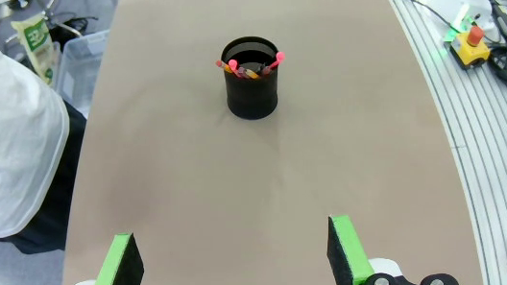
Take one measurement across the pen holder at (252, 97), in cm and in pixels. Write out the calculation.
Real size ≈ 12.3 cm
Edges: (248, 37), (252, 119)
Size in pixels = √((252 - 248)² + (119 - 37)²) = 82 px
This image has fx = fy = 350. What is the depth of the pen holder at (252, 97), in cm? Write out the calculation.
Distance from the camera = focal length · real size / size in pixels = 350 · 12.3 / 82 = 52.5 cm
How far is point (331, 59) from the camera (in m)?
0.59
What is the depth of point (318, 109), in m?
0.54
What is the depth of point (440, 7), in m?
0.77
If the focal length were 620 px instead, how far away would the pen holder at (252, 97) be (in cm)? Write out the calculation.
Distance from the camera = focal length · real size / size in pixels = 620 · 12.3 / 82 = 93.0 cm
